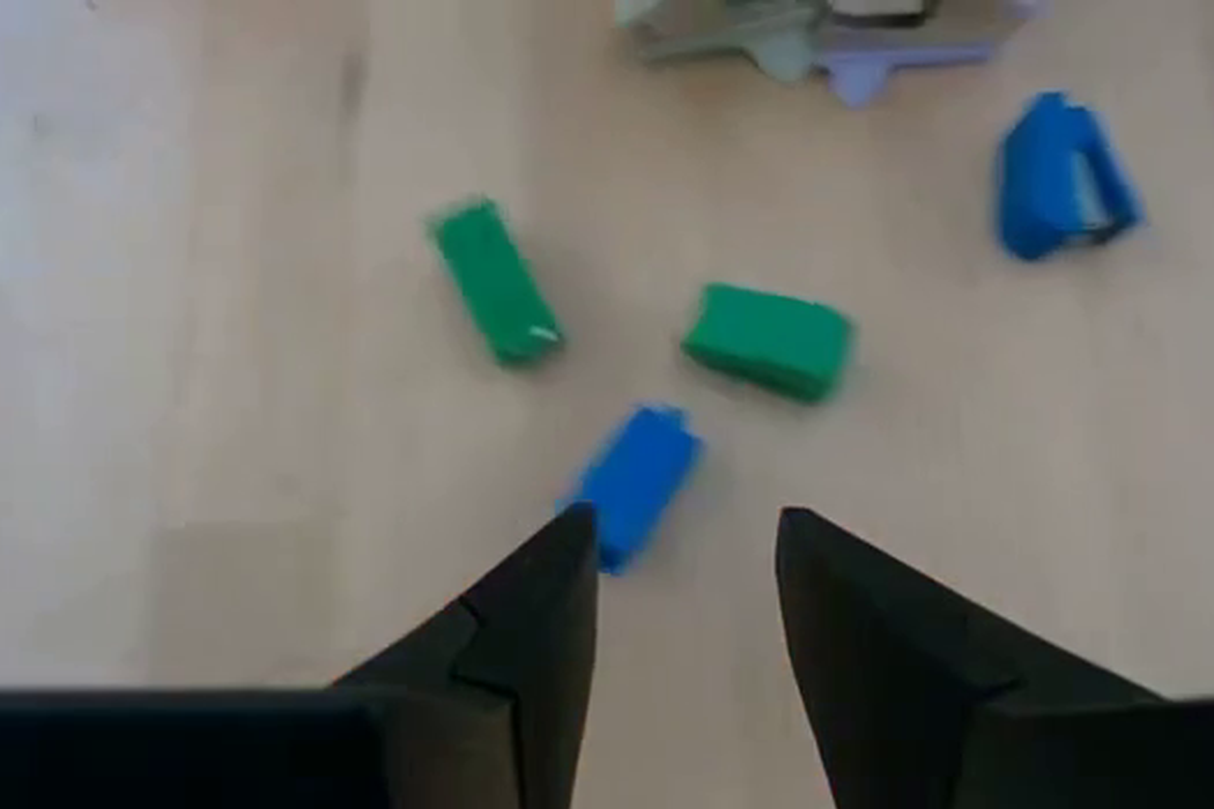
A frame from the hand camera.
- Please estimate the real-world length of the small green block at (519,327), taking its longest visible dimension. [meters]
- approx. 0.039 m
- Please work out how wide the small green block at (519,327) is. [meters]
- approx. 0.016 m
